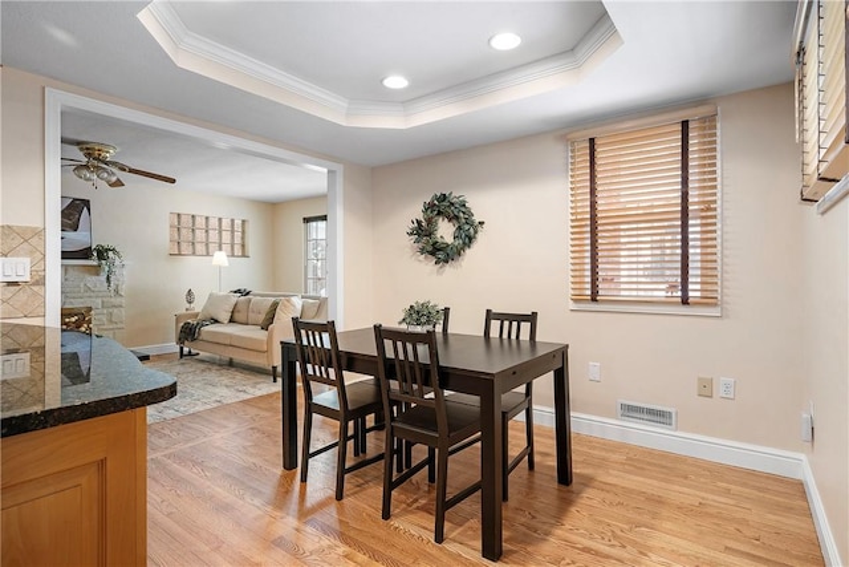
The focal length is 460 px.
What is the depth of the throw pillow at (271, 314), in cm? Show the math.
Edge pixels: (276, 298), (264, 330)
True size ≈ 40.2 cm
Apparent size = sqrt((276 - 264)^2 + (330 - 298)^2) = 34 px
Distance from the camera = focal length * true size / apparent size = 460 * 40.2 / 34 = 543.9 cm
